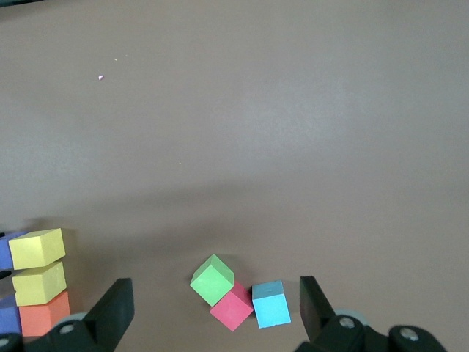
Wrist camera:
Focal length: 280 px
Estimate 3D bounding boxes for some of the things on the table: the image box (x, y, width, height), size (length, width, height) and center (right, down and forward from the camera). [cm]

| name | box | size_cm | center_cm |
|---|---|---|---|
| green cube | [190, 254, 44, 53] | [6.8, 6.6, 5.9] | [-4.2, 19.5, 55.6] |
| pink cube | [210, 281, 44, 50] | [7.0, 6.0, 5.7] | [-0.1, 24.9, 56.0] |
| light blue cube | [252, 280, 39, 49] | [6.9, 6.1, 5.3] | [7.1, 24.8, 55.8] |
| yellow cube | [9, 229, 56, 41] | [7.1, 6.6, 6.1] | [-39.0, 14.1, 56.7] |
| yellow cube | [12, 262, 55, 45] | [6.8, 6.8, 6.1] | [-39.0, 21.3, 57.3] |

